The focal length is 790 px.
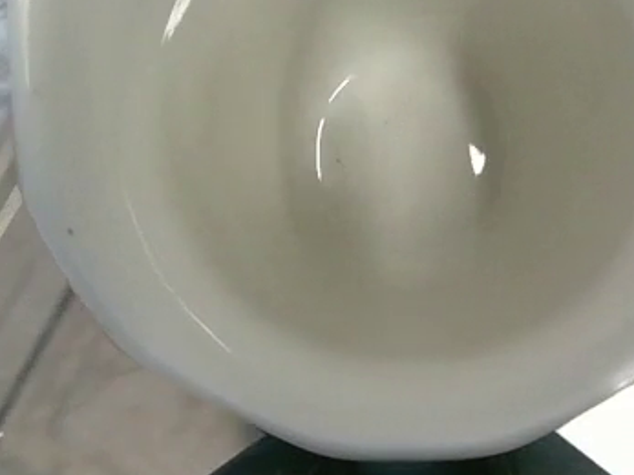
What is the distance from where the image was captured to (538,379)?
86 mm

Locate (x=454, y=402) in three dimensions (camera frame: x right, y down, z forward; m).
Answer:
(0.016, 0.019, 0.087)

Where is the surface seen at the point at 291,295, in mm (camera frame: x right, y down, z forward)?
(-3, 7, 102)

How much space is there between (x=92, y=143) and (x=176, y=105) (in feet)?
0.042

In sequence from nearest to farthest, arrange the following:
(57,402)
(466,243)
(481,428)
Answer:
(481,428) < (466,243) < (57,402)

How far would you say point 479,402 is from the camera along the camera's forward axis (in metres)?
0.087

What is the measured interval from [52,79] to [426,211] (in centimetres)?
5.1

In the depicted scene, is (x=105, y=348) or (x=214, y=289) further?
(x=105, y=348)

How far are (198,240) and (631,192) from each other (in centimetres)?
5.3

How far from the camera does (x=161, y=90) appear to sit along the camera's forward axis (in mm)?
101

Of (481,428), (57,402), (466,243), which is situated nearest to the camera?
(481,428)

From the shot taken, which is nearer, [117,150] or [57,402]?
[117,150]

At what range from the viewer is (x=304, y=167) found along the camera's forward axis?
114mm

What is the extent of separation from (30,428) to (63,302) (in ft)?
0.191

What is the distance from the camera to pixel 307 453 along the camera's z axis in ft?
0.297

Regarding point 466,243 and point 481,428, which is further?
point 466,243

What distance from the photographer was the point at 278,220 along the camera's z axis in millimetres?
110

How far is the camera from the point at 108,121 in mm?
96

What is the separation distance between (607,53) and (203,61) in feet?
0.168

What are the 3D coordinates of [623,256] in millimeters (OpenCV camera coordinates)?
(36, 2, 88)

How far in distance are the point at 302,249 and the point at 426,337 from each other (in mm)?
23

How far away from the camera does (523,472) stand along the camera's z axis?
0.270 feet

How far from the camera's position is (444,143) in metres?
0.113
